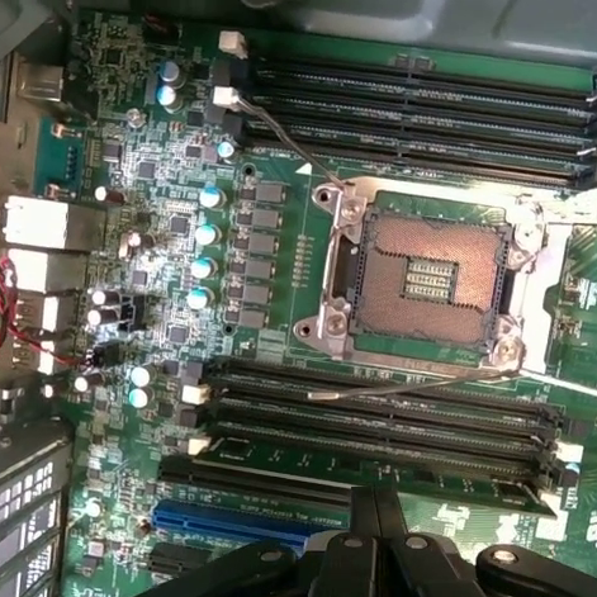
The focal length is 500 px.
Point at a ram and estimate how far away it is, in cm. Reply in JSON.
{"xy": [432, 472], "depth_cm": 20.6}
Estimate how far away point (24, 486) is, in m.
0.191
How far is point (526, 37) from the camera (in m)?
0.182
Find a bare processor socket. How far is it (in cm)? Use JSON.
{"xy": [426, 279], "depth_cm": 20.5}
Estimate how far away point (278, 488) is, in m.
0.207
